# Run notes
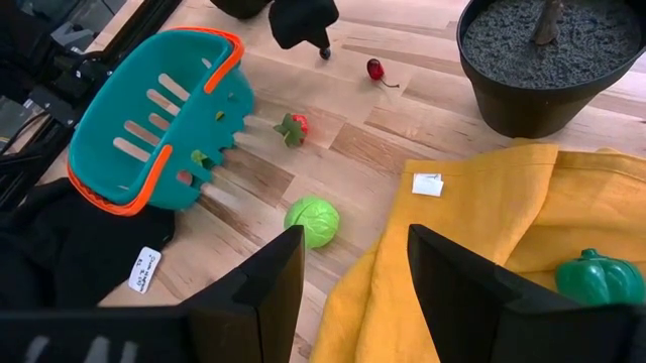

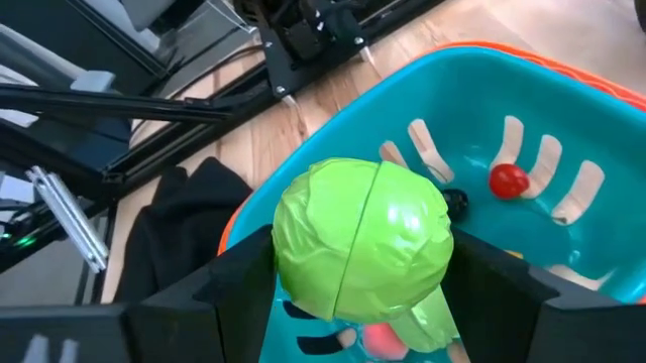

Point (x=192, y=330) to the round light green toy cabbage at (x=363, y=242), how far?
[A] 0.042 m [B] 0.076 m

[A]

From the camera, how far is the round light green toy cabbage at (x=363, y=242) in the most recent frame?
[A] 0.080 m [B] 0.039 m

[A]

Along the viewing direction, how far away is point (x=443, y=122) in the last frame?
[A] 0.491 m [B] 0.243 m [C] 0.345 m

[B]

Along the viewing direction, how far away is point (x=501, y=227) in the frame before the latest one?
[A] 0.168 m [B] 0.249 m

[B]

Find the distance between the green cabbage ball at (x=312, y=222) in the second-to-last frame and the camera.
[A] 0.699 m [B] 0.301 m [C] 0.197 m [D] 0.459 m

[B]

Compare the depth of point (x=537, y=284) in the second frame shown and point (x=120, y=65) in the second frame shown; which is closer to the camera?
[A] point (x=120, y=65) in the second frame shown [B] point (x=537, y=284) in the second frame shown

[B]

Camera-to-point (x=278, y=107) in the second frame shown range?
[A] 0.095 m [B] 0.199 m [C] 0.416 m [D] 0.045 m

[C]

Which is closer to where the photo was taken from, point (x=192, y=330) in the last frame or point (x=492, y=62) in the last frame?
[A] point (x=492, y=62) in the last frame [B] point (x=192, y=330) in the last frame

[B]

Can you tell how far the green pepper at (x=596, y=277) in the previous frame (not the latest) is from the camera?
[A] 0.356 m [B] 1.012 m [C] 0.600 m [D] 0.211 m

[D]

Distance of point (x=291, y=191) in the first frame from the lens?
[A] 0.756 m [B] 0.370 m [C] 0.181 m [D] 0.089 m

[B]

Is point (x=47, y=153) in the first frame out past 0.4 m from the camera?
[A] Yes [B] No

[A]

